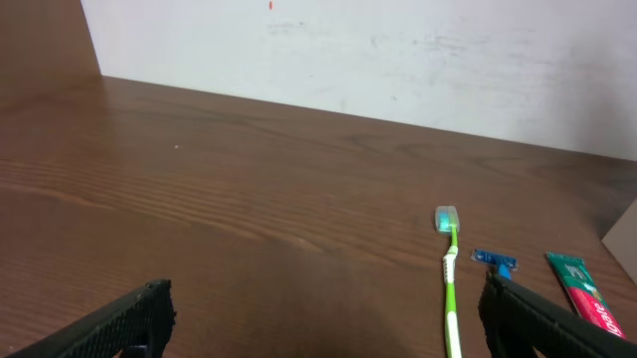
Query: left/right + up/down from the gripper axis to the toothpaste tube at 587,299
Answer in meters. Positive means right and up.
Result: (0.233, -0.144)
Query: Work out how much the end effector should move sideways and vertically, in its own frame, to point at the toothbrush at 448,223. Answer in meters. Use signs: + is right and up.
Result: (0.140, -0.127)
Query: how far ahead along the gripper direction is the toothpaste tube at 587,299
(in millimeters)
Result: 134
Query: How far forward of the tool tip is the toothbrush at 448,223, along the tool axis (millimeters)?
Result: 228
